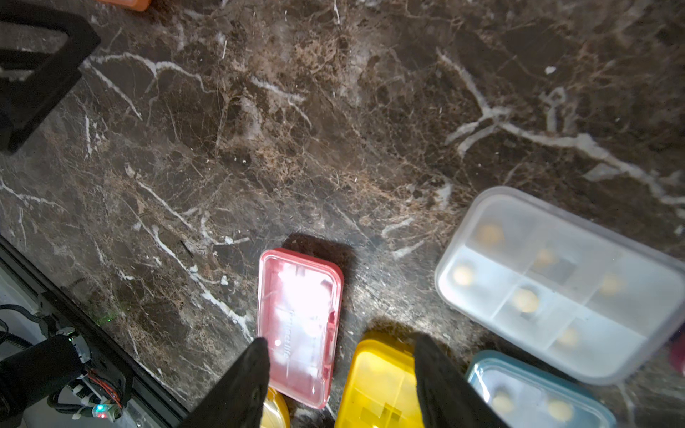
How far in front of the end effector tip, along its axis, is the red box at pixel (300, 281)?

~6.9 cm.

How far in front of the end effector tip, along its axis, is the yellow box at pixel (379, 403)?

~3.1 cm.

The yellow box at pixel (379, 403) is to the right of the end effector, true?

Yes.

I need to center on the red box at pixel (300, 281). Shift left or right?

Left.

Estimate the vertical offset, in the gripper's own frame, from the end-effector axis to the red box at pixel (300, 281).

2.9 cm down.

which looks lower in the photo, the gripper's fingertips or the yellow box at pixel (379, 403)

The yellow box at pixel (379, 403).

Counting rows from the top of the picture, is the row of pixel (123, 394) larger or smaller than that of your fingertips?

Larger.

